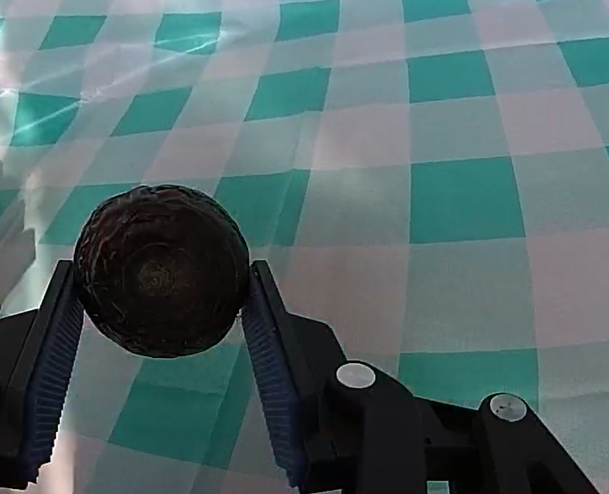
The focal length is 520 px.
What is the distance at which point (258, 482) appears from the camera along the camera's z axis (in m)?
0.183

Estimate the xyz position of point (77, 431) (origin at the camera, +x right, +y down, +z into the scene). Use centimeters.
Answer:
(-9.6, 8.8, 20.8)

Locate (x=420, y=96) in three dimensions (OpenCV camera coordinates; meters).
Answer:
(0.078, -0.092, 0.319)

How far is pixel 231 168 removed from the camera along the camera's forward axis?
12.39 inches

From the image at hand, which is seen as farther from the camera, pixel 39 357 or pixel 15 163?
pixel 15 163

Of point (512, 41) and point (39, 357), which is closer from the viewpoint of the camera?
point (39, 357)

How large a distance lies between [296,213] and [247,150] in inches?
2.83

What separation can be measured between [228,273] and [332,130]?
0.221m

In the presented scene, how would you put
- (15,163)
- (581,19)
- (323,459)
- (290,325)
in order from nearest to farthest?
(323,459) < (290,325) < (581,19) < (15,163)

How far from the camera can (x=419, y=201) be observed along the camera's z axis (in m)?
0.261

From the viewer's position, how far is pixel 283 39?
16.47 inches

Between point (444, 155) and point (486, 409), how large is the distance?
217 mm

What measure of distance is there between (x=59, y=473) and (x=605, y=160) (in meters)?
0.304

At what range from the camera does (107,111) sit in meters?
0.407

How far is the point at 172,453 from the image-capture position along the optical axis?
196 millimetres

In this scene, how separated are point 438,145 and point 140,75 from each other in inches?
10.96

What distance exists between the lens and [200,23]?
443 mm

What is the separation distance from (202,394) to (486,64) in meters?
0.272

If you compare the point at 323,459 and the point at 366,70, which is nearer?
the point at 323,459

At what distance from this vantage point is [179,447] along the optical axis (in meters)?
0.198

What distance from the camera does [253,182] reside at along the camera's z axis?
0.300 metres

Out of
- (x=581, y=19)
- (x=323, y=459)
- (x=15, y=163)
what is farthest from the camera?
(x=15, y=163)

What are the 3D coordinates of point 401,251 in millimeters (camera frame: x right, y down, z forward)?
(46, 3, 243)
